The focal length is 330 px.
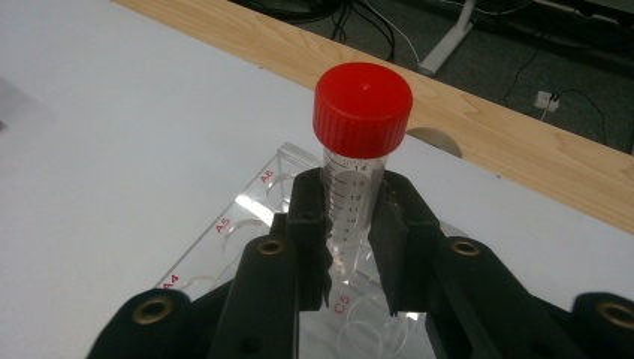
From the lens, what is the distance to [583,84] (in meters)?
1.244

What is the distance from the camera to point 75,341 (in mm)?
153

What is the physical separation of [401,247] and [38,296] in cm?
19.0

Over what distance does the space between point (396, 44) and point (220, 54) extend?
126.2 cm

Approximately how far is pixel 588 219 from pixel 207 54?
30.8 cm

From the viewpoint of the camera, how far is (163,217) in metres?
0.192

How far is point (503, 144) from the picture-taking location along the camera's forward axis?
0.845ft

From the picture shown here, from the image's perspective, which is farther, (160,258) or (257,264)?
(160,258)

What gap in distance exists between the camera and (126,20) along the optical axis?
31.4 cm

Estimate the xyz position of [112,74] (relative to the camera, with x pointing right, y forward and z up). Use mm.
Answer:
(-168, 267, 87)

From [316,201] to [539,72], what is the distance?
1.556 meters

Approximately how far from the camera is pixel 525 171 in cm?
24.2

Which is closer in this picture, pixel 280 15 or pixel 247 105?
pixel 247 105

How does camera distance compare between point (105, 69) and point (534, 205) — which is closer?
point (534, 205)

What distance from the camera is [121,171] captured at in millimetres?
211

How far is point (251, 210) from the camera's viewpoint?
0.388 feet

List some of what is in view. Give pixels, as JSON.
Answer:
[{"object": "upright red-capped clear plastic tube", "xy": [356, 157]}]

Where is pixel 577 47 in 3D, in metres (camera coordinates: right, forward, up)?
(1.121, 1.385, 0.566)
